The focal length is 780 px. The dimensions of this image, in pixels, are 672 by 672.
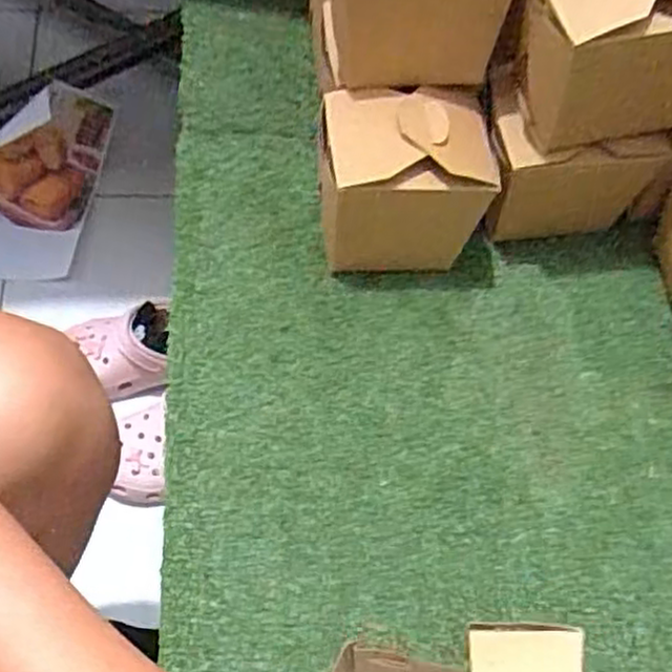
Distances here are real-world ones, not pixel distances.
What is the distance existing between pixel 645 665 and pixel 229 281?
1.119ft

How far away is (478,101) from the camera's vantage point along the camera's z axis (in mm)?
544

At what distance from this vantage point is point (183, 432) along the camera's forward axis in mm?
458

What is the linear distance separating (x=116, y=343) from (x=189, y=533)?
51.8cm

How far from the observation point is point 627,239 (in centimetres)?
58.0

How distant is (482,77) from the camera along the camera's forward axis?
1.752ft

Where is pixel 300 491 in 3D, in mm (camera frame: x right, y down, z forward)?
(-21, 92, 448)

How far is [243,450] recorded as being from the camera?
45.8 centimetres

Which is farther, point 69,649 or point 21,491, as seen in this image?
point 21,491

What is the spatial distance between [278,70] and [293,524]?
1.244 ft

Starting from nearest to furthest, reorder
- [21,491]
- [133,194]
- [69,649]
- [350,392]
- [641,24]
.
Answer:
1. [69,649]
2. [21,491]
3. [641,24]
4. [350,392]
5. [133,194]

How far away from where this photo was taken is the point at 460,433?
1.600 ft

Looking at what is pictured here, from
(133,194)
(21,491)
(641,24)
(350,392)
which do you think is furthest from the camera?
(133,194)

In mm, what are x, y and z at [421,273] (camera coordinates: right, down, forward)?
(56, -39, 557)

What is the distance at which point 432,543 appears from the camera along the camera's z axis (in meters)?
0.441

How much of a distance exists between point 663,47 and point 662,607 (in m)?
0.299

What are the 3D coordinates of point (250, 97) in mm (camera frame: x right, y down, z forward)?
(-68, -177, 630)

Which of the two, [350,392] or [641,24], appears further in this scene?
[350,392]

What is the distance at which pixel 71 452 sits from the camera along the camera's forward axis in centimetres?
41.4

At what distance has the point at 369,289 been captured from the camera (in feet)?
1.784

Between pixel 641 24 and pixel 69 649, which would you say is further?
pixel 641 24

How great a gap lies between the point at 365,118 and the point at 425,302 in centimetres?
12.3

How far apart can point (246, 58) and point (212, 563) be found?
41.2cm
